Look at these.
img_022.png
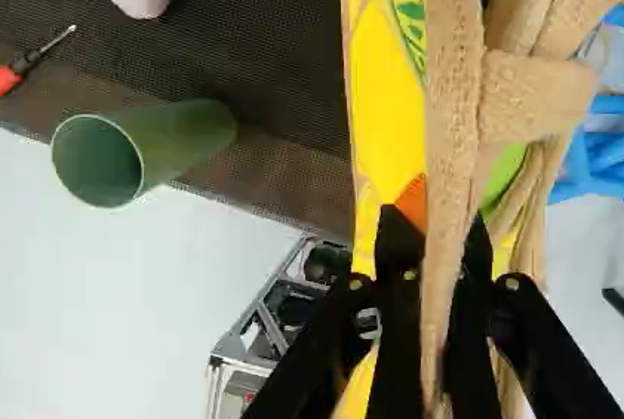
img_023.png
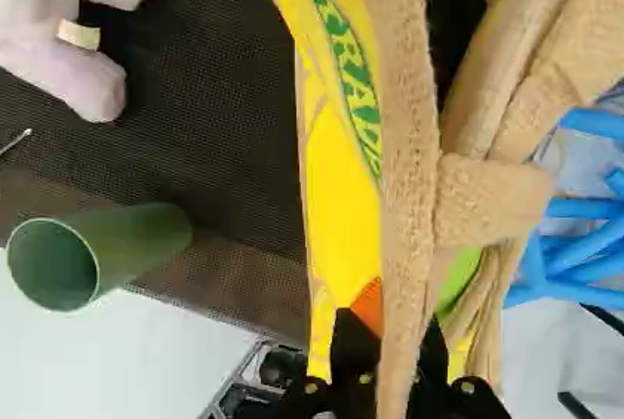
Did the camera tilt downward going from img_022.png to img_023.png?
No
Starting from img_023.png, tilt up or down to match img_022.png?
Down
